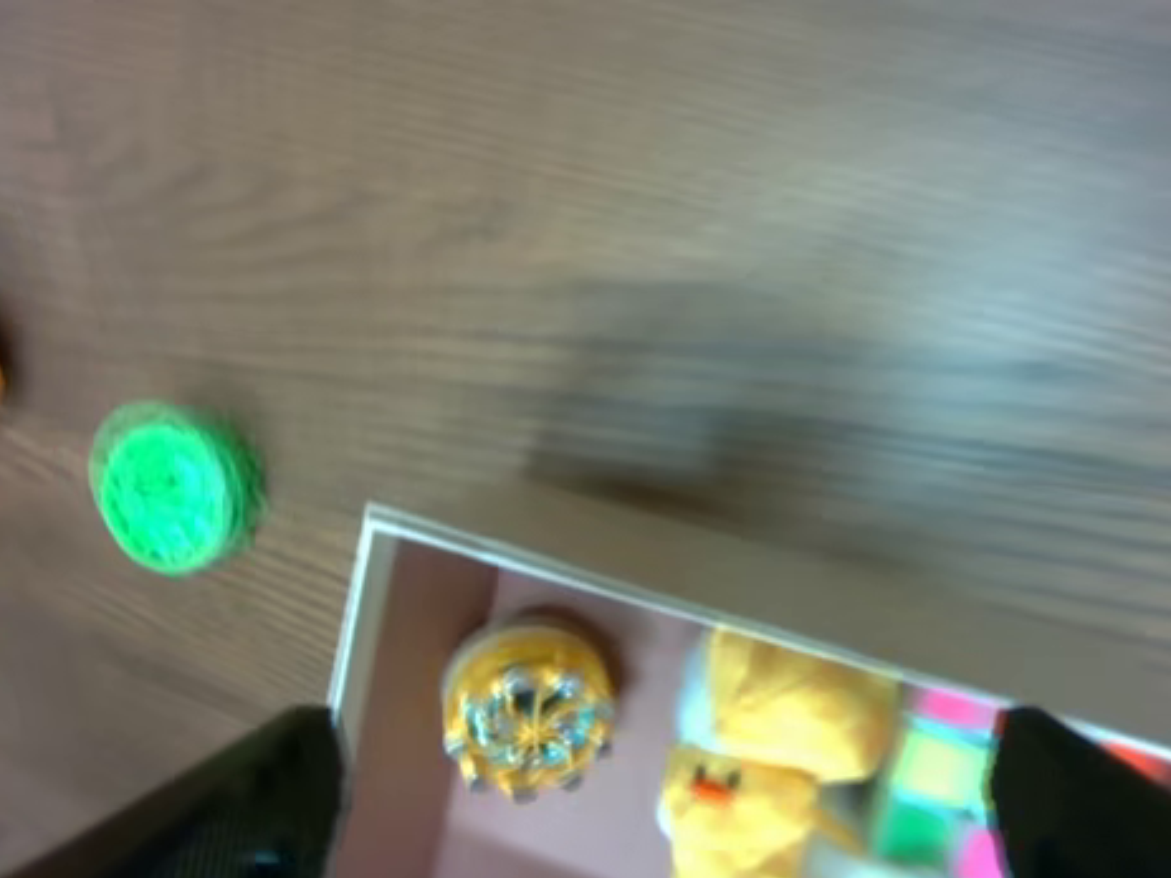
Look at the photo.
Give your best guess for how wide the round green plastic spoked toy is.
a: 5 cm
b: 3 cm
a

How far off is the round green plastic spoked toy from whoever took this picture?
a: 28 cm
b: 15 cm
a

